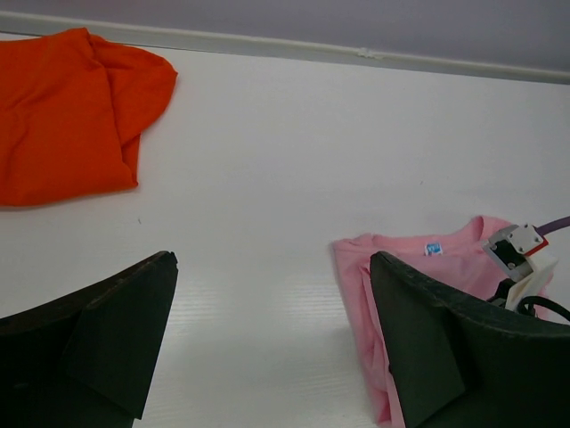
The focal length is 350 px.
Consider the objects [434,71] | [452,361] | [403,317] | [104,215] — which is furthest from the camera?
[434,71]

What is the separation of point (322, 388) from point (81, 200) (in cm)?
33.2

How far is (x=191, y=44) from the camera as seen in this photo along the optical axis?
48.3 cm

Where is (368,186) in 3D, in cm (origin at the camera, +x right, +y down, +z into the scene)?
(10.6, -4.2, 45.9)

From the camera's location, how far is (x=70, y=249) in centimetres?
36.2

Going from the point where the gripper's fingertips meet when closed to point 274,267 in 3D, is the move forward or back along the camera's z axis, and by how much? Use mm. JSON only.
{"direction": "forward", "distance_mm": 251}

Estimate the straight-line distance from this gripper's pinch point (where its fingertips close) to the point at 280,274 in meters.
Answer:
0.25

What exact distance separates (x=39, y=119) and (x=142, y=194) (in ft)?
0.43

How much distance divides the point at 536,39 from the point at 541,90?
0.08 m

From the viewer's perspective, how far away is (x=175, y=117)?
1.423ft

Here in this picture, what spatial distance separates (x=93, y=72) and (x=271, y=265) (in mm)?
300

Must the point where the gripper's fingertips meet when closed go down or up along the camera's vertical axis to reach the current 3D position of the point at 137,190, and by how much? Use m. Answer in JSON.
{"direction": "up", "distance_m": 0.049}

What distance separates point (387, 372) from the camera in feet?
1.24

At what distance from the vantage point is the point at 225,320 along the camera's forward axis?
37.2 cm

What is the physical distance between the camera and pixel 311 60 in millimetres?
516

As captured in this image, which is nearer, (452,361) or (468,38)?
(452,361)

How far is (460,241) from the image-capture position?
1.514 feet

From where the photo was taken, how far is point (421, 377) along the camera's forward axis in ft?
0.31

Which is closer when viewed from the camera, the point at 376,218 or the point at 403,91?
the point at 376,218

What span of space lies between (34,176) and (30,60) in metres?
0.14

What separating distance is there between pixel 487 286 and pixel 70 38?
56.5 cm

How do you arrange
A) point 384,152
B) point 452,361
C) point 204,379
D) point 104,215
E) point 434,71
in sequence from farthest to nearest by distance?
point 434,71
point 384,152
point 104,215
point 204,379
point 452,361

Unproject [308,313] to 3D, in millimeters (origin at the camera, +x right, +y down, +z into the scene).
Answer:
(24, 106, 392)

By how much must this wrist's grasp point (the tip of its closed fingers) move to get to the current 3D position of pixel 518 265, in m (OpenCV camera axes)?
(0.190, 0.021, 0.125)

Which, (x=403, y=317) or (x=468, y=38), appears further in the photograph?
(x=468, y=38)

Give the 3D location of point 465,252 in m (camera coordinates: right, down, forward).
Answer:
(0.232, 0.044, 0.452)

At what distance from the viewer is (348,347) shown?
0.39 m
